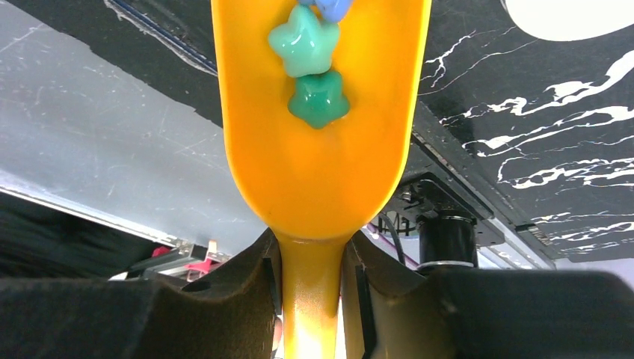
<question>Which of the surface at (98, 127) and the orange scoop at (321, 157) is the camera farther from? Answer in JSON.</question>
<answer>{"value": "surface at (98, 127)"}</answer>
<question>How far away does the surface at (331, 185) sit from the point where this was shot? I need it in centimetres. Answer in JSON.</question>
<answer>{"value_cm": 12}</answer>
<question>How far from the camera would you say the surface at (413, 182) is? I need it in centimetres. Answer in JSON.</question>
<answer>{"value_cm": 34}</answer>
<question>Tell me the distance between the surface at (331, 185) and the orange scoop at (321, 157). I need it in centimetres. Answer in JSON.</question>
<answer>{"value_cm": 1}</answer>
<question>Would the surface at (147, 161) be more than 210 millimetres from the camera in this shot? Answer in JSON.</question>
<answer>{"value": true}</answer>
